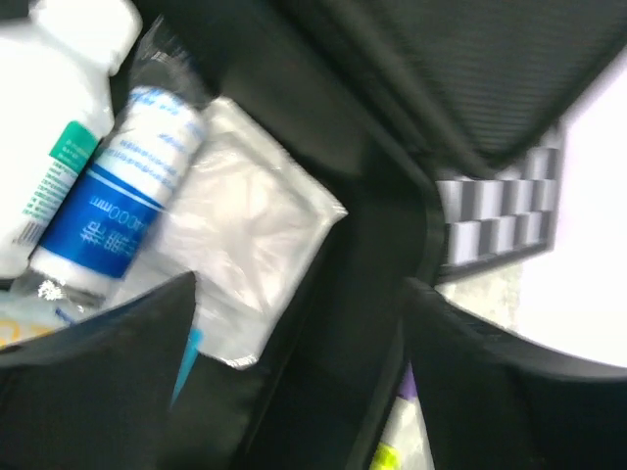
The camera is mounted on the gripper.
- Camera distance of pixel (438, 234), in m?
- 0.191 metres
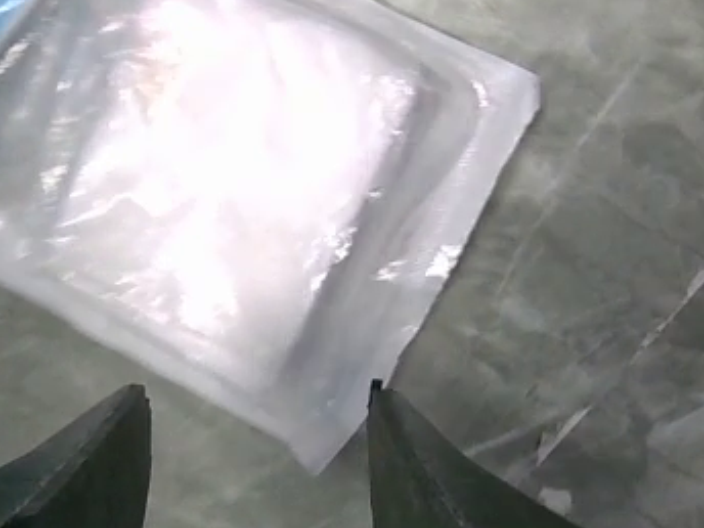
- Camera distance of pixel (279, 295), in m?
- 0.165 metres
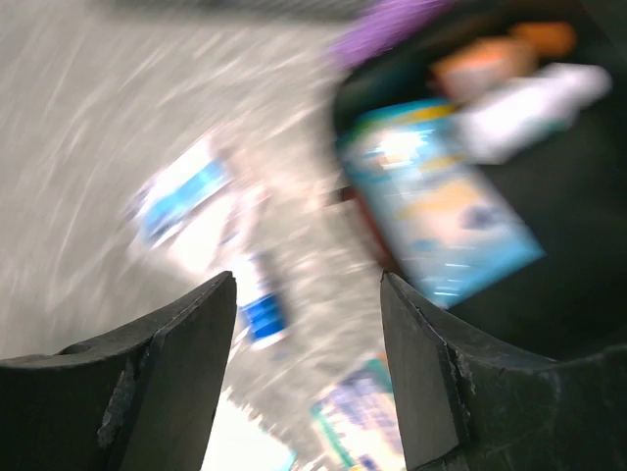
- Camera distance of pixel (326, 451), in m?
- 0.340 metres
